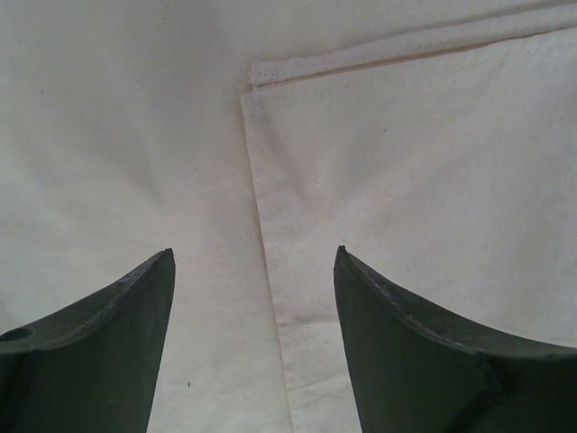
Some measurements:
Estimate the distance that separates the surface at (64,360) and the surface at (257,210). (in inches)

4.4 inches

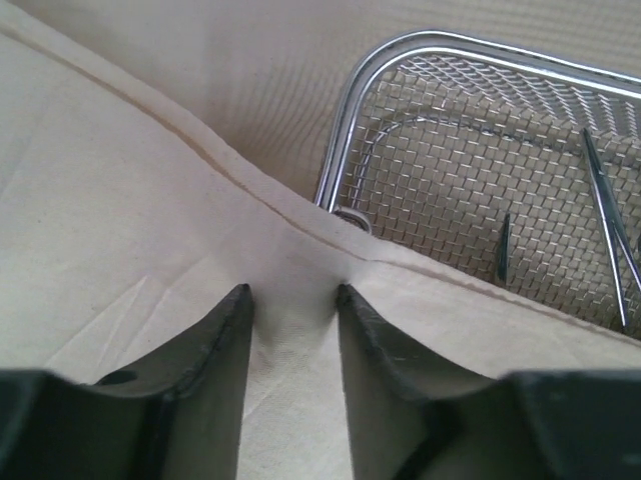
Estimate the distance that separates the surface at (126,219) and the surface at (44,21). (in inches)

3.4 inches

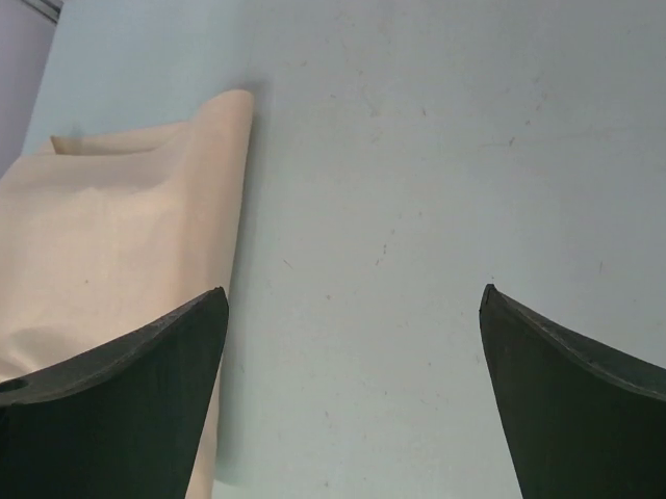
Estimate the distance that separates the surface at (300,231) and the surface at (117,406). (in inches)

14.7 inches

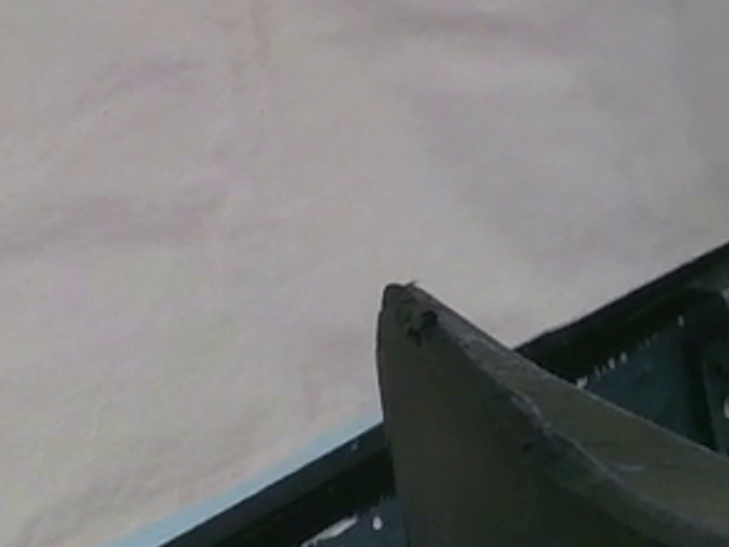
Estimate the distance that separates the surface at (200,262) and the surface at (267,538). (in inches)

4.2 inches

